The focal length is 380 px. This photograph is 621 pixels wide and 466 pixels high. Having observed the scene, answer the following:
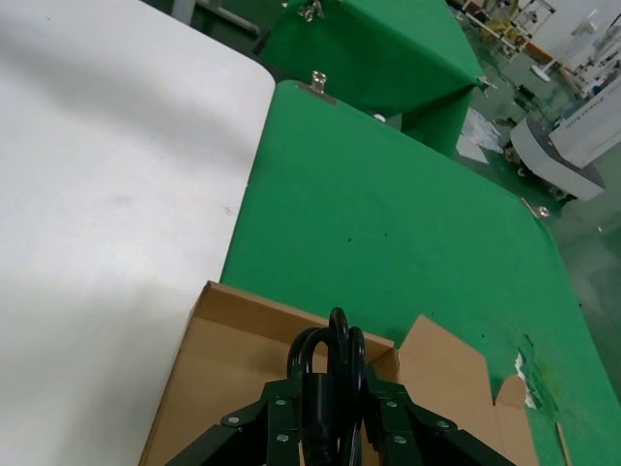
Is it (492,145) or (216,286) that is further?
(492,145)

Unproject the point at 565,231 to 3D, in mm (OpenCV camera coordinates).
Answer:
(1827, -29, 2723)

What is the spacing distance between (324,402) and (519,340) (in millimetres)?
484

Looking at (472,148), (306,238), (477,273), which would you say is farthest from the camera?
(472,148)

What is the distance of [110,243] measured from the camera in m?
0.330

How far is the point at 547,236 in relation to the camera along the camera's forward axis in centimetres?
74.9

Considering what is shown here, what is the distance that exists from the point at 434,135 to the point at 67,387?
3.963ft

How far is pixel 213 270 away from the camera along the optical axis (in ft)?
1.181

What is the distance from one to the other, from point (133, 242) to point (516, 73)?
5551mm

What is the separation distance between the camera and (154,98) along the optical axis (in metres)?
0.461

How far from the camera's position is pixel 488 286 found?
55.7 centimetres

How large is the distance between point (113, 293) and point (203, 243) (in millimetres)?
95

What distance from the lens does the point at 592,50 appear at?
17.639 ft

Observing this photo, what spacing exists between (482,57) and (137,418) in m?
5.238

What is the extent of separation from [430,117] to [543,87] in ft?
15.551

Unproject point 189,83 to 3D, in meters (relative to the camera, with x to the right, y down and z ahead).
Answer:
(-0.165, -0.203, 0.507)

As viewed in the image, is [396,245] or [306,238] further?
[396,245]

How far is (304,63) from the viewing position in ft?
3.559

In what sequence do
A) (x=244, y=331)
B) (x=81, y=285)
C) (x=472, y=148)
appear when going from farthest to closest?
1. (x=472, y=148)
2. (x=244, y=331)
3. (x=81, y=285)

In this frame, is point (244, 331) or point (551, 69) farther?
point (551, 69)

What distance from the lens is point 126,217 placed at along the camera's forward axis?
13.80 inches

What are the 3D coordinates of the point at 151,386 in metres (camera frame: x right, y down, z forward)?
(-0.119, 0.112, 0.279)

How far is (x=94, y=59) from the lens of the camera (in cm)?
45.3
